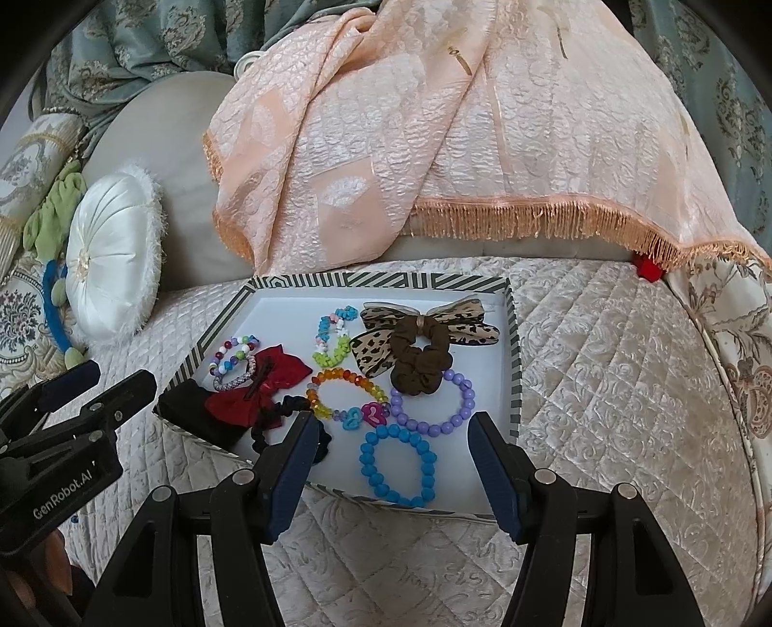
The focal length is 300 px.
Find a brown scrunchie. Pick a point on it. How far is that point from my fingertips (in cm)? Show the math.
Where the fingertips would meet: pixel (391, 424), depth: about 12.9 cm
Brown scrunchie: pixel (416, 373), depth: about 23.1 cm
Ahead = object depth - fingertip depth = 23.1 - 12.9 = 10.2 cm
Right of the fingertips: about 2.1 cm
Down from the fingertips: about -1.2 cm
Distance = sqrt(ahead^2 + right^2 + down^2) = sqrt(10.2^2 + 2.1^2 + (-1.2)^2) = 10.5 cm
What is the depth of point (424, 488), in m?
0.185
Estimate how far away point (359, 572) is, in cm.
15.2
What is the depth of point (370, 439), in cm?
21.7
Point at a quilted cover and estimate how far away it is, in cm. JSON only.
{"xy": [626, 397], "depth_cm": 20.0}
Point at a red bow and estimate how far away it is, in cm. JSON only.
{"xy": [280, 371], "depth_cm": 27.3}
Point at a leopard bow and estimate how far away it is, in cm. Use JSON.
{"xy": [462, 316], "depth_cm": 26.8}
